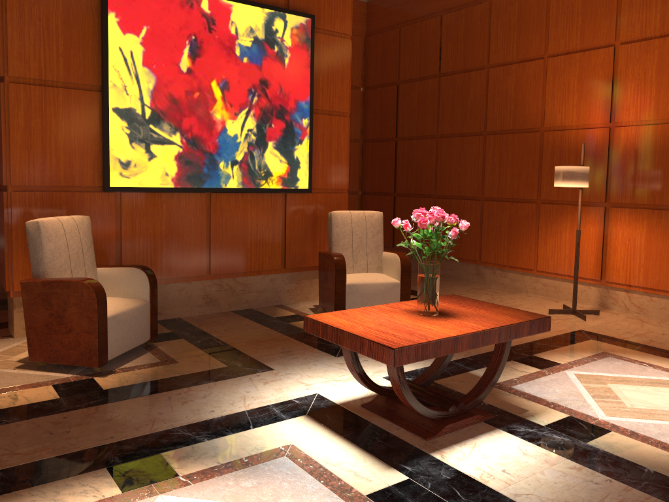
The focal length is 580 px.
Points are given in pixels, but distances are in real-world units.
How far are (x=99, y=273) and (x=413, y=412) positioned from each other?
101 inches

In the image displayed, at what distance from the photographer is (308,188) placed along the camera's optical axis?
5.79m

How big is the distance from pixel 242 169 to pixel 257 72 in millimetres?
911

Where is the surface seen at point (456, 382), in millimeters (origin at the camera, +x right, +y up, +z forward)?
(771, -979, 3663)

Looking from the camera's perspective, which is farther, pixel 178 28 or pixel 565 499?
pixel 178 28

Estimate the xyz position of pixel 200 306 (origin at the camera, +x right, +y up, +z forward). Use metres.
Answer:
(-1.23, -0.73, 5.31)

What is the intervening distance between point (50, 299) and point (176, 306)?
1555mm

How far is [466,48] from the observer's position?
23.9 feet

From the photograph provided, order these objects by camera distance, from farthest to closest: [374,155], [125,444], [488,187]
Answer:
[374,155]
[488,187]
[125,444]

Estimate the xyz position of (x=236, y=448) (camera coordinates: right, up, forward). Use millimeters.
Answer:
(-457, -1033, 2708)

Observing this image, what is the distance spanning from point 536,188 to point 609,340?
2257 mm

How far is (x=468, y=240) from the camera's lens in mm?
7350

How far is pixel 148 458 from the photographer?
2.59 m

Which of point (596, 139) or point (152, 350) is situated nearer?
point (152, 350)

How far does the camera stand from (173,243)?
5.08 metres

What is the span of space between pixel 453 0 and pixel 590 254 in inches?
145

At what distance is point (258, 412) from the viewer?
3.14 metres

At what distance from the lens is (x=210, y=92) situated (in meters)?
5.11

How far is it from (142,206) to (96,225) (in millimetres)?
401

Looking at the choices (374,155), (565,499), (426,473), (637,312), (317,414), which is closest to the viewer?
(565,499)

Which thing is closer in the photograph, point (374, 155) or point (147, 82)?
point (147, 82)

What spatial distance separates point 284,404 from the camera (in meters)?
3.25

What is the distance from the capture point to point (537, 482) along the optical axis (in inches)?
96.6
